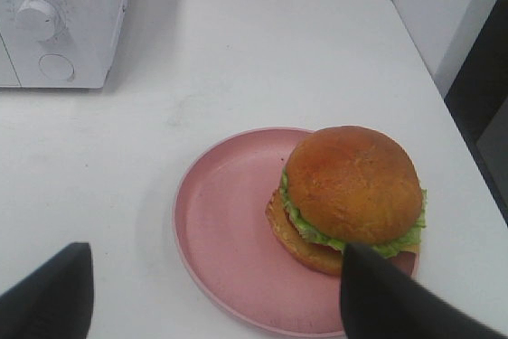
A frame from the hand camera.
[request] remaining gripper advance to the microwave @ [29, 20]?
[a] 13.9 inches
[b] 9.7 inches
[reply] [a]
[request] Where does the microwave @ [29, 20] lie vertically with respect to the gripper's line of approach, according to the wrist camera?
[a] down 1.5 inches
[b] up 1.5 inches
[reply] [b]
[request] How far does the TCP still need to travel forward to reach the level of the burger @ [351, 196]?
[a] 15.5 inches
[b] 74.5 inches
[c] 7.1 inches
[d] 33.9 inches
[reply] [c]
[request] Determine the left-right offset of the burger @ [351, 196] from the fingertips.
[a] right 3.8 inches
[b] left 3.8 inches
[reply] [a]
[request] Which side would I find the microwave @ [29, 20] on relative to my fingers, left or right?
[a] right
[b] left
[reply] [b]
